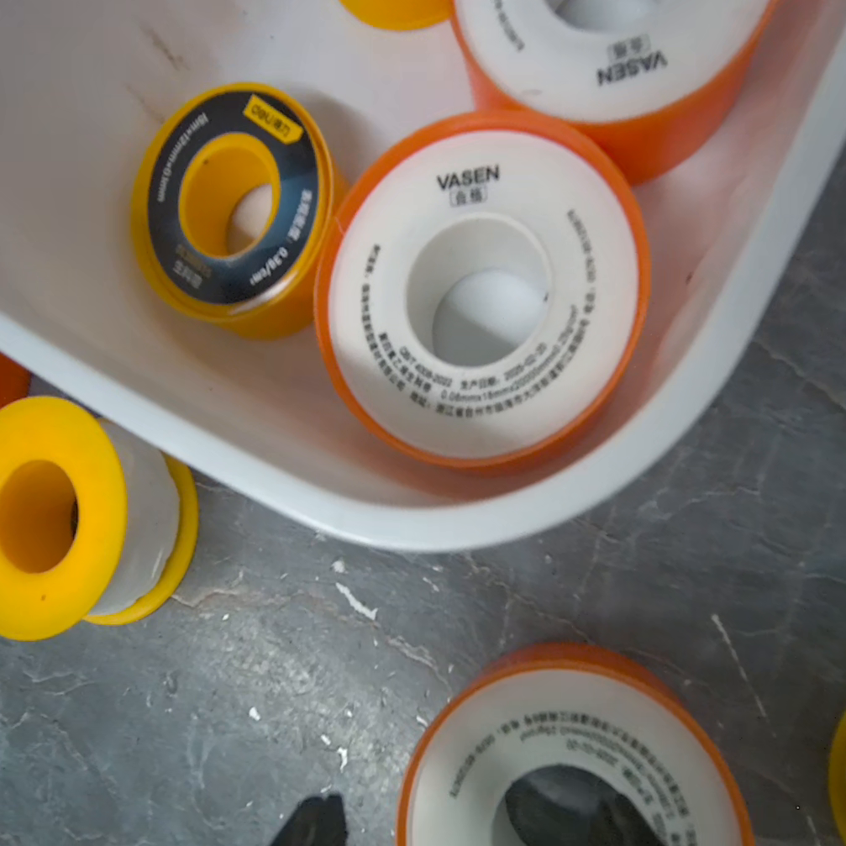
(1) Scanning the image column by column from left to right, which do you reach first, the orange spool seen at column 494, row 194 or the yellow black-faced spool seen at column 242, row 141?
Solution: the yellow black-faced spool
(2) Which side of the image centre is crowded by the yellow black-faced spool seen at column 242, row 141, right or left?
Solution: left
